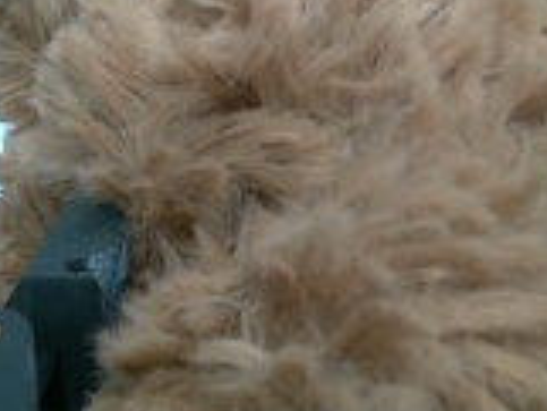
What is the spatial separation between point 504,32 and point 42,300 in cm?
6.2

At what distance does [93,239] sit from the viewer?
88 mm

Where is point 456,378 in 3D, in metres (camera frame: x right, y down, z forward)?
(0.016, 0.015, 0.066)

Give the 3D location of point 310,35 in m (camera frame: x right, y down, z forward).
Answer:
(0.005, -0.021, 0.088)

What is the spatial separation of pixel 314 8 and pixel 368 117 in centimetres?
1.6

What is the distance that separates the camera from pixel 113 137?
94 millimetres

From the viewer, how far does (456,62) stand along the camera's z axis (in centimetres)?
8.6

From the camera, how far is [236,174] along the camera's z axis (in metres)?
0.085

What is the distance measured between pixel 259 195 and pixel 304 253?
0.012 m

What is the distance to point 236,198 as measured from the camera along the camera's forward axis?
0.086m

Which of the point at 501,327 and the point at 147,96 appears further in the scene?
the point at 147,96

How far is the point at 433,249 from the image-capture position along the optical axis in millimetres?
74

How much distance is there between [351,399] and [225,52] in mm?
45

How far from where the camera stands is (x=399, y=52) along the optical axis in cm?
8.6

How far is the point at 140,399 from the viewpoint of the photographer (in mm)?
75

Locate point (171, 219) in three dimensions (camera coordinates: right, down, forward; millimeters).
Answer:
(-12, 1, 88)

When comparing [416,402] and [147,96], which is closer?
[416,402]

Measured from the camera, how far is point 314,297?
0.073 metres

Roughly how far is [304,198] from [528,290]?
0.082 feet
